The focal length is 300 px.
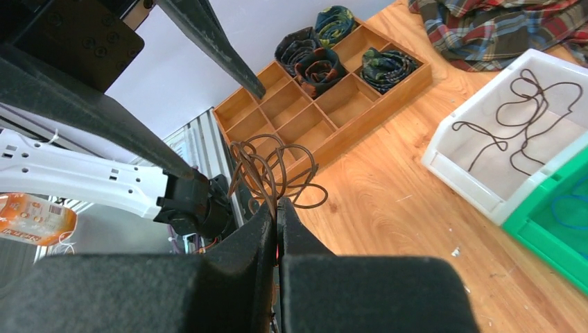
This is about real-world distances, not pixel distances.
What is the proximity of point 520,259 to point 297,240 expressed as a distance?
36.4 centimetres

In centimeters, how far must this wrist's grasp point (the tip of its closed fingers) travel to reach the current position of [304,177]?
35.5

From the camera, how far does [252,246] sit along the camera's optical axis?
0.084 m

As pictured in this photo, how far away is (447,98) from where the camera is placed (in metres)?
0.465

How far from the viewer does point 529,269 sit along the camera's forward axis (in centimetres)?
32.5

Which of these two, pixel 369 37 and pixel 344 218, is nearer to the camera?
pixel 344 218

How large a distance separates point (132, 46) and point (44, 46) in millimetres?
41

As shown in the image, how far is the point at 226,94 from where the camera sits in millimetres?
716

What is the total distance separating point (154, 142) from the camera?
140 mm

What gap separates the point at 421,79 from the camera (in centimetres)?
46.8

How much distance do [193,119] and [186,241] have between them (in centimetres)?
31.6

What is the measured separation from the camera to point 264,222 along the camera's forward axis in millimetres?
105

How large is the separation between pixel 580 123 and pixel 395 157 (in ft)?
0.721

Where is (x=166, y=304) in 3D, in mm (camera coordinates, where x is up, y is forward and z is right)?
(-14, 30, -13)

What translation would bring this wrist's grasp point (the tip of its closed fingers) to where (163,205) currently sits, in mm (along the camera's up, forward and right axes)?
(-35, 257, -168)

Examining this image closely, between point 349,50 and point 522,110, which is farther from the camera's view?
point 349,50

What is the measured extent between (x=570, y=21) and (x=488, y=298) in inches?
15.33

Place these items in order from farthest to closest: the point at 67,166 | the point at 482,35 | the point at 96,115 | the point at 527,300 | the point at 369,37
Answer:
the point at 369,37 > the point at 482,35 > the point at 67,166 > the point at 527,300 > the point at 96,115

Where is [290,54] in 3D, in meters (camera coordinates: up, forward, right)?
(0.226, 0.609, -0.002)

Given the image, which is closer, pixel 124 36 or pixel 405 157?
pixel 124 36

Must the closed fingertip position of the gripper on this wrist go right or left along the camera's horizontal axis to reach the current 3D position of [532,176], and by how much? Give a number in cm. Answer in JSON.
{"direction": "right", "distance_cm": 25.0}

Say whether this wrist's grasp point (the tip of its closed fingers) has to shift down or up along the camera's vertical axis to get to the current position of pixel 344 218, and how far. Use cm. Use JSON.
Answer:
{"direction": "down", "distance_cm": 6.2}

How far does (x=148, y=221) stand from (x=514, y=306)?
62.9cm

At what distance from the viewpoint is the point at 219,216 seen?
500 millimetres

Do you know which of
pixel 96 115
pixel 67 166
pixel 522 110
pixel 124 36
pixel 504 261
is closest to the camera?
pixel 96 115

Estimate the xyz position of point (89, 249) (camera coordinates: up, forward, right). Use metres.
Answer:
(-0.194, 0.676, -0.463)

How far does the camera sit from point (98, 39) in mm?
149
